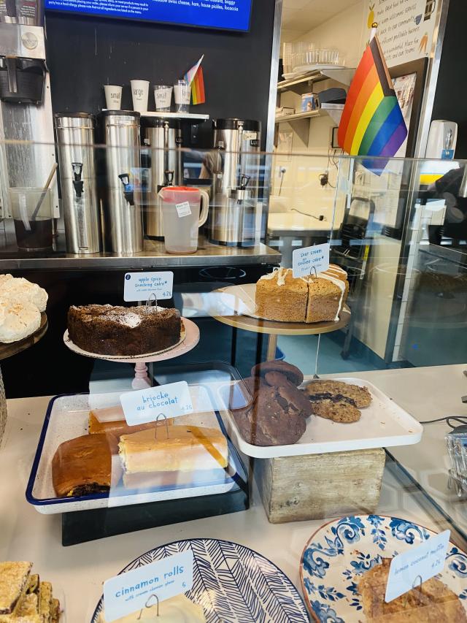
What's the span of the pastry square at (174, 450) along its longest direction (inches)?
around 6.2 inches
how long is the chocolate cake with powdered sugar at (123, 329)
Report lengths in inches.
around 7.4 inches
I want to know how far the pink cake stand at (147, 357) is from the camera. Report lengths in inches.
around 43.2 inches
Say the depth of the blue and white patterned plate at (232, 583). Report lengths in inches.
around 34.6 inches
